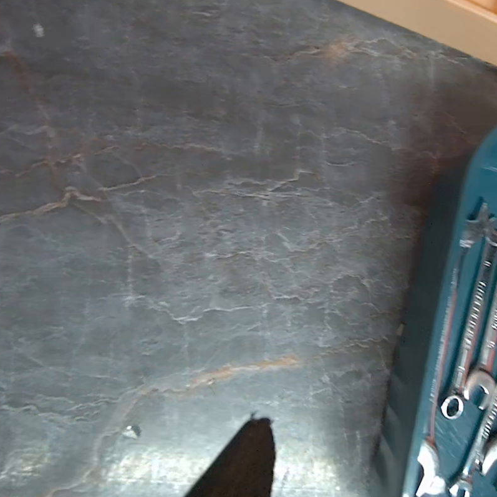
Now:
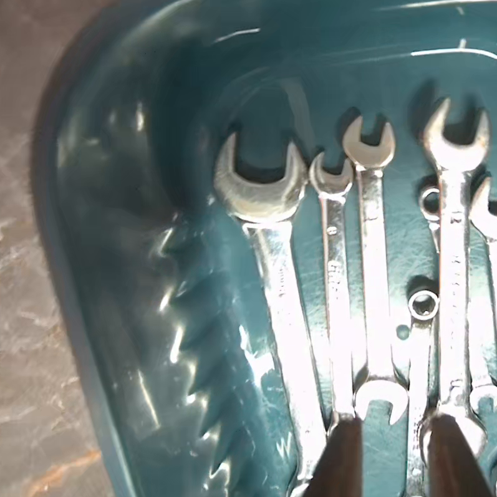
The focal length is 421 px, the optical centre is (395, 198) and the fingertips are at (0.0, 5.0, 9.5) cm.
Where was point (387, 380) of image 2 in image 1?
[488, 374]
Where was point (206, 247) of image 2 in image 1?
[450, 245]
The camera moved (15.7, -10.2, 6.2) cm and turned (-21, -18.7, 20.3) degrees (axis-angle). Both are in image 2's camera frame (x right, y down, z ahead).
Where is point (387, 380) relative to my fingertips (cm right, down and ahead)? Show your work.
In image 1: (488, 374)
Lens distortion: small
With the camera's turn undone = (488, 374) rotated by (21, 18.7, -20.3) degrees = (670, 154)
Shift in x = 670 - 387 = 283 px
Pixels from centre = 670 - 395 = 275 px
Depth = (focal length * move right - pixels from centre * move ahead) / shift = (421 * 15.7 - 275 * 6.2) / 283 = (6609.7 - 1705) / 283 = 4904.7 / 283 = 17.3 cm
Right of the camera ≈ -0.3 cm
Down from the camera ≈ 7.0 cm
Offset = (right, down, depth) - fingertips = (-0.3, 7.0, 17.3) - (0.0, 5.0, 9.5) = (-0.3, 2.0, 7.8) cm
Is that point where the fingertips would close? no
